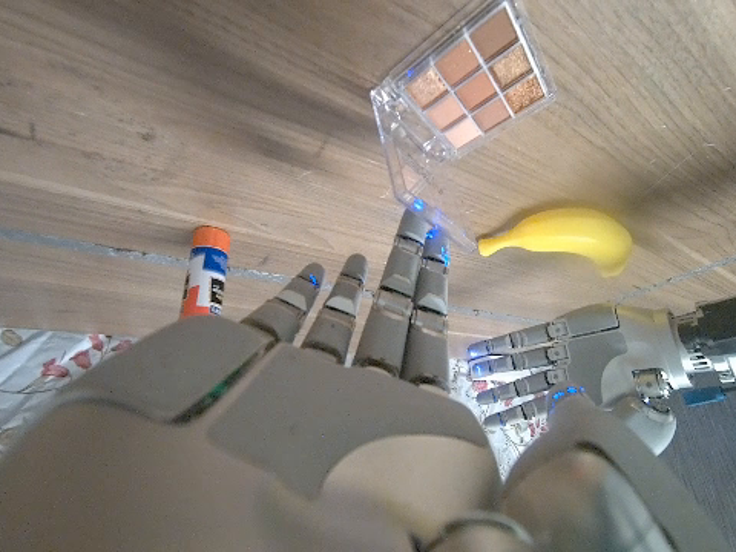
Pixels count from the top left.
Q1. Please report the distance between the lens and the spot at (540,203). [centimeters]
A1. About 27.0 cm.

Q2. Distance of the eyeshadow palette at (463,97) from the lens (centimeters)?
A2. About 18.2 cm.

Q3. Please compute the straight-line distance between the spot at (568,247) and the spot at (330,249). [centimeters]
A3. About 21.1 cm.

Q4. Depth of the spot at (387,232) from the viewer (centimeters)?
A4. About 30.4 cm.

Q5. I want to know how far the spot at (151,279) is from the spot at (672,333). [centimeters]
A5. About 46.8 cm.

Q6. The eyeshadow palette at (463,97) from the spot at (209,285), distance (centimeters)?
A6. About 21.5 cm.

